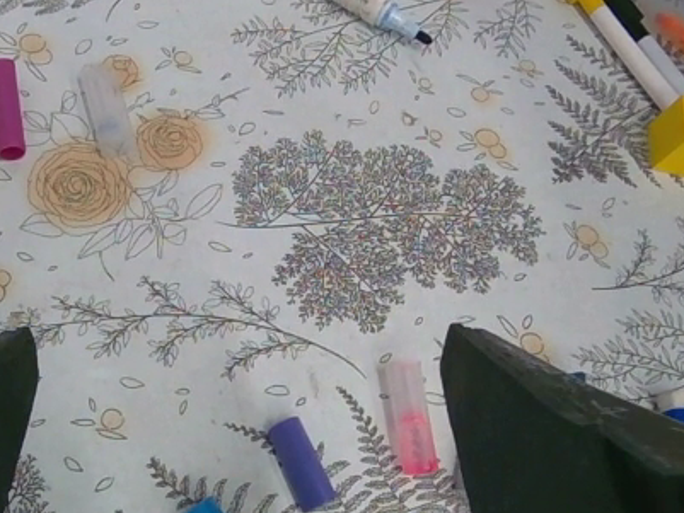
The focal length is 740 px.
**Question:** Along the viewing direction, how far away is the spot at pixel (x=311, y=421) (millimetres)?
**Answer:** 261 millimeters

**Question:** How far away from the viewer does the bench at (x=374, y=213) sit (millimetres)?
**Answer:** 306 millimeters

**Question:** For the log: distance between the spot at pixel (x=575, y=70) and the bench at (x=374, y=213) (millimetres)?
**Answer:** 141 millimeters

